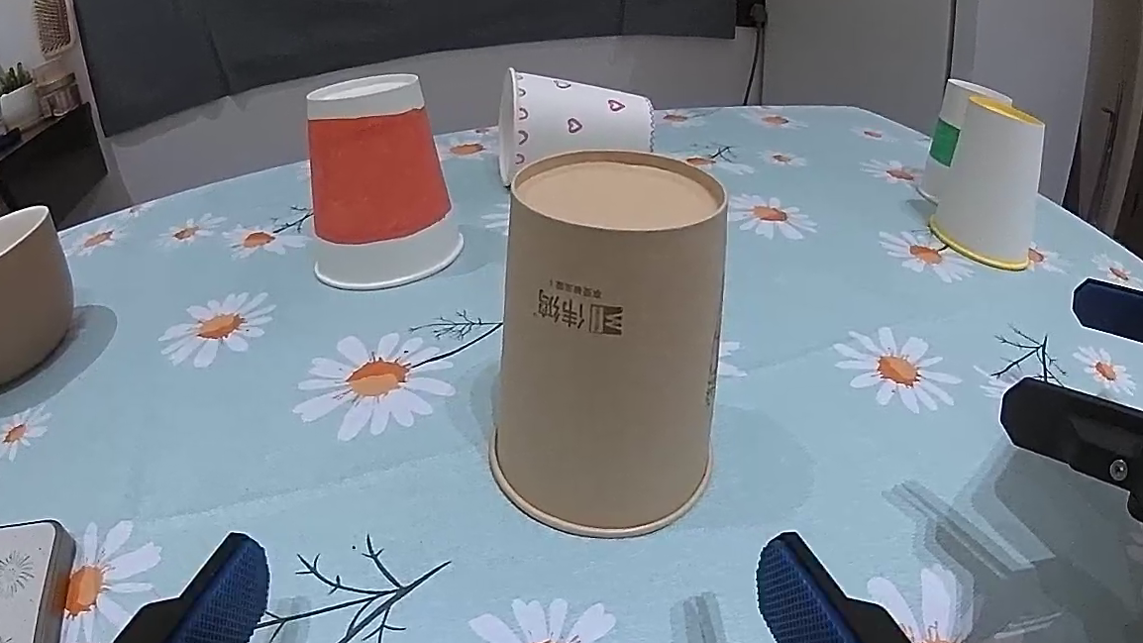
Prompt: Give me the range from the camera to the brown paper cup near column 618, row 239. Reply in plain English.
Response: 12.0 centimeters or so.

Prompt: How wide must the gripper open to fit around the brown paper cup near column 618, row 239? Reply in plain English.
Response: Just about 5.3 centimeters.

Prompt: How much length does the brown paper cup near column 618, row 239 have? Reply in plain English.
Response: Estimated 10.4 centimeters.

